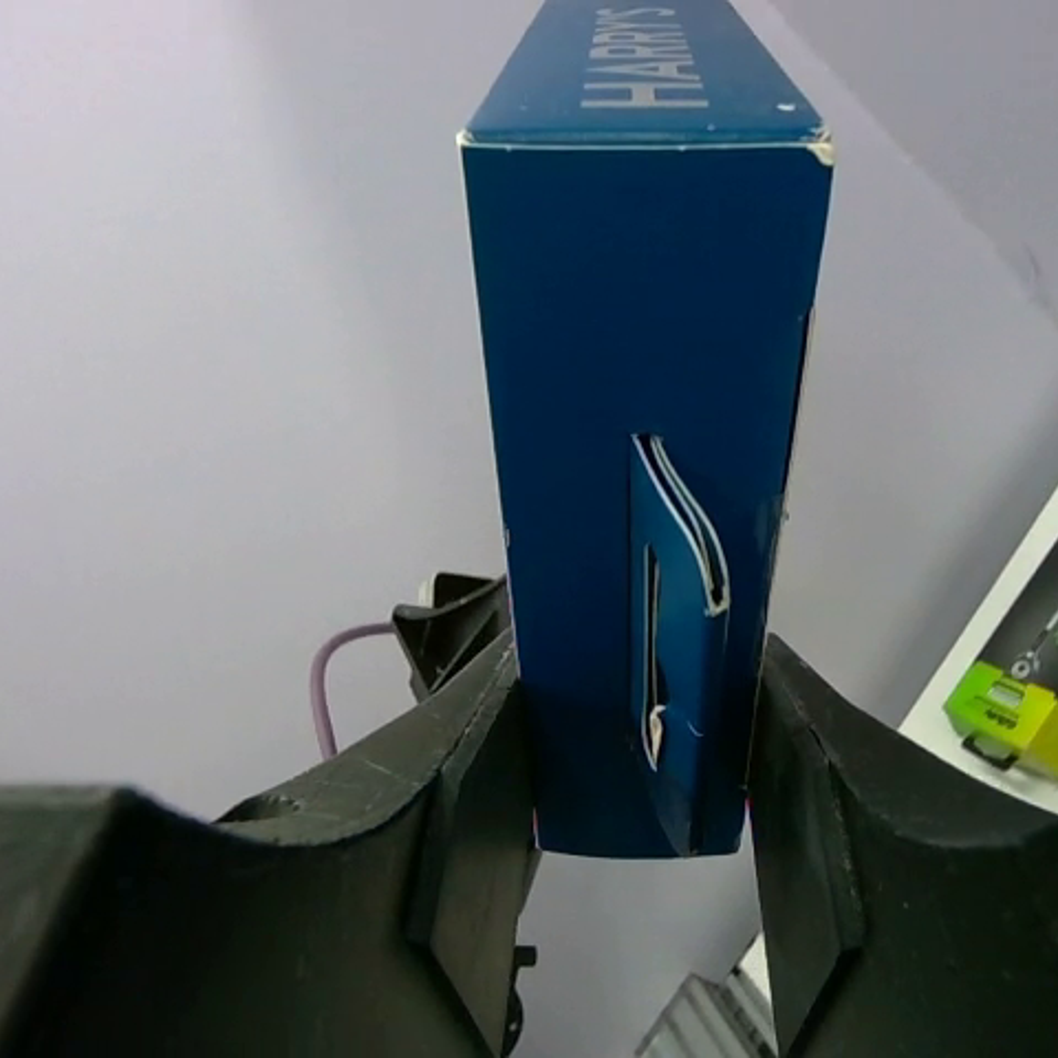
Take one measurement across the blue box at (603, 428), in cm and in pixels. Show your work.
True size ≈ 3.2 cm
Opposite edges: (494, 428), (792, 428)
Size in the image = 792 - 494 = 298 px
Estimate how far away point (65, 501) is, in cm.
59.6
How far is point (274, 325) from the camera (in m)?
0.63
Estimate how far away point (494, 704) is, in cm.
10.5
